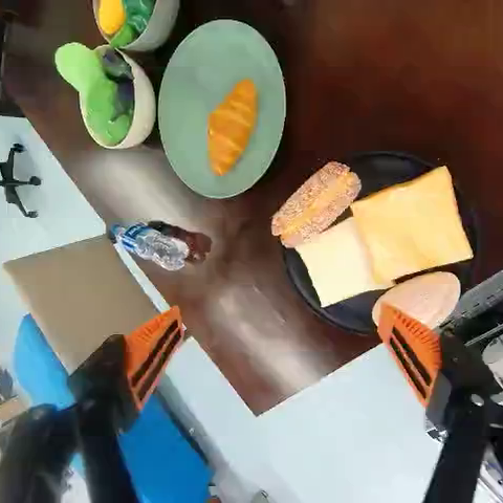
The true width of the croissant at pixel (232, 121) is 6.4 centimetres.
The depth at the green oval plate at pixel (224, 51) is 38.3 centimetres.
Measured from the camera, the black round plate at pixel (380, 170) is 32.8 centimetres away.
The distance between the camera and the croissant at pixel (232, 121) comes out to 36.8 centimetres.
